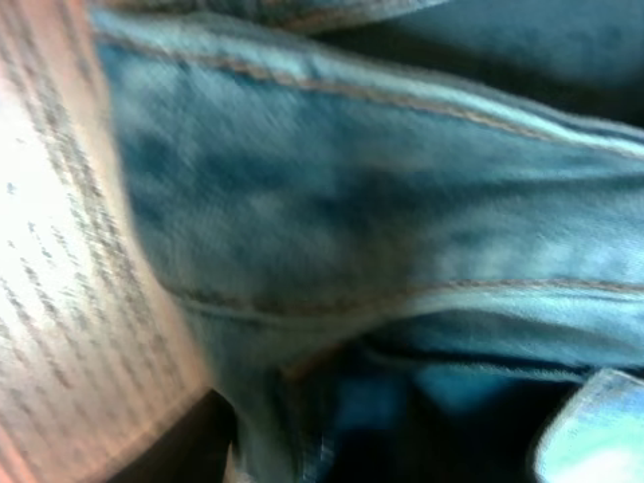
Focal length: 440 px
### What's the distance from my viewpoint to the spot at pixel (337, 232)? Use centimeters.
8

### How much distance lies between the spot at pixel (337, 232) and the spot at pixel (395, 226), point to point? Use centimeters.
1

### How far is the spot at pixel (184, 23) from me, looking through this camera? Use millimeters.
65

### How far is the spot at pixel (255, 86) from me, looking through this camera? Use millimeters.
70

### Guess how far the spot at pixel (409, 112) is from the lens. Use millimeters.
76

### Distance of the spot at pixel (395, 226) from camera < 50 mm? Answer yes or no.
no

